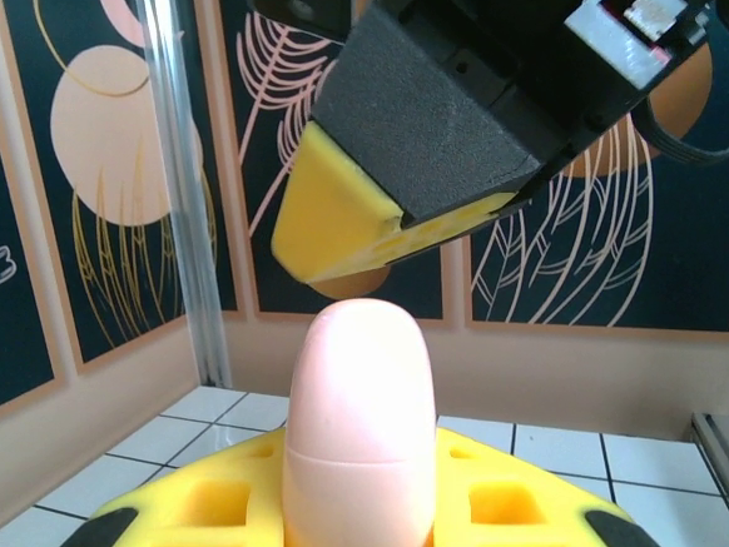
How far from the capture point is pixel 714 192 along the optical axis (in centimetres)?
57.2

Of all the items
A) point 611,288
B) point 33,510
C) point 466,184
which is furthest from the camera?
point 611,288

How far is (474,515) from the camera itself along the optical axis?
0.069 metres

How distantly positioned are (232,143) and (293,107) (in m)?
0.121

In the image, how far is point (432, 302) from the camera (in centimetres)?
72.3

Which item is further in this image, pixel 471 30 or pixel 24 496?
pixel 24 496

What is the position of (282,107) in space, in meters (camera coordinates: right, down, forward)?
(-0.121, -0.245, 0.725)

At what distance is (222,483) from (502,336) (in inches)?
26.24

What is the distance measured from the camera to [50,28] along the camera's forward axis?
1.944 ft

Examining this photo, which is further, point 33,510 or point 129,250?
point 129,250

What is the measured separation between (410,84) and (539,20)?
1.29 inches

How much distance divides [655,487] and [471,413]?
26.7cm

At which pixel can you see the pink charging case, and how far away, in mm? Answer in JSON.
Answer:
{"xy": [358, 436], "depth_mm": 58}

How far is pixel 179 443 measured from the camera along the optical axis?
2.115 ft

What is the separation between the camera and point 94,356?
656 millimetres

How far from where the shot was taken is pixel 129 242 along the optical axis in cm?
71.4

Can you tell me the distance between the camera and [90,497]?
1.792ft

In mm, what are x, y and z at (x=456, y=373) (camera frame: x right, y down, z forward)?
(135, 147, 732)
